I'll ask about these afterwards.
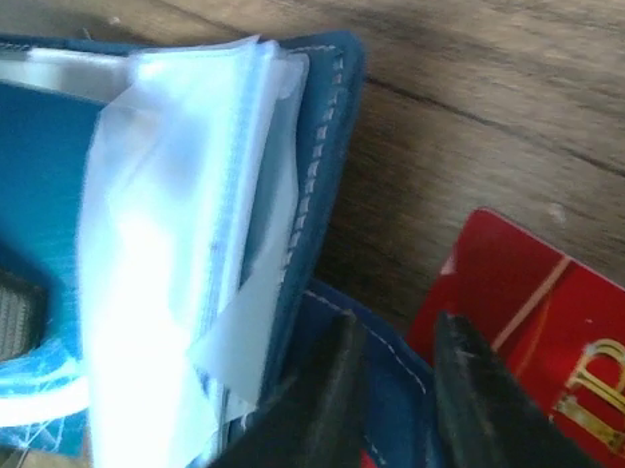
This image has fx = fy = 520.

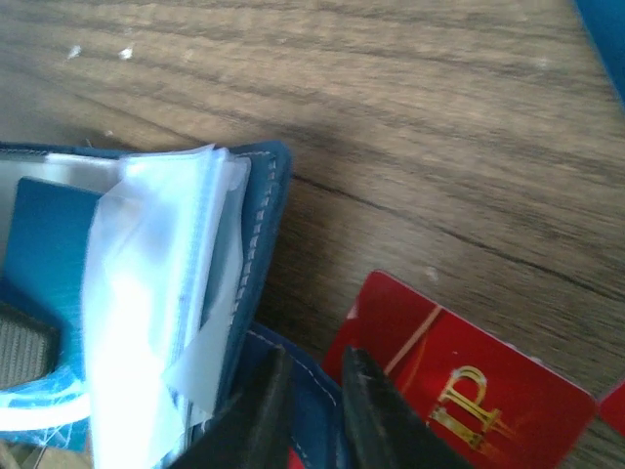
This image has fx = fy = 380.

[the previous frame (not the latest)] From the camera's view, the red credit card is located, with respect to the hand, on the right.
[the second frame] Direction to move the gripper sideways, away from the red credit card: left.
